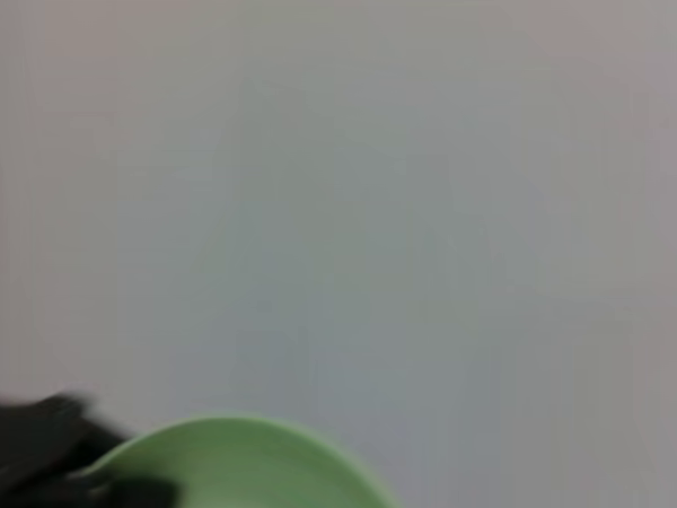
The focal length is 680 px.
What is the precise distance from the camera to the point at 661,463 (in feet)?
1.296

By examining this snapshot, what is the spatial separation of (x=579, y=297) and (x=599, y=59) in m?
0.140

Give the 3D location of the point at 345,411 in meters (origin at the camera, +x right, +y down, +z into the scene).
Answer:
(0.005, 0.110, 0.478)

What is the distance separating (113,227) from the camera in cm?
54.1

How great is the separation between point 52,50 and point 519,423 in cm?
43.7

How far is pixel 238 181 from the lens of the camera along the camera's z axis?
1.610 ft

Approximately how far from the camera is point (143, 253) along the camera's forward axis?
53.3 centimetres

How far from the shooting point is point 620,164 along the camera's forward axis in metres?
0.391

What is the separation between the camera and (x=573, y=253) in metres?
0.416

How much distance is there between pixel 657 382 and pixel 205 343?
12.17 inches

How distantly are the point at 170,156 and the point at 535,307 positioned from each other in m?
0.280

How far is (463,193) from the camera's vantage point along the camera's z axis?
432mm

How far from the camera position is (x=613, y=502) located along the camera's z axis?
0.406m

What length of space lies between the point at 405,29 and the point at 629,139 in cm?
14.5

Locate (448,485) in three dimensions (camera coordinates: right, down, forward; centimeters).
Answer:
(7.4, 15.5, 45.9)

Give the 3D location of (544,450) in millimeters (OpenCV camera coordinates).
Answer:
(130, 125, 434)

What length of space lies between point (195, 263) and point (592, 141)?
291 mm

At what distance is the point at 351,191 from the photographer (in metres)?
0.461
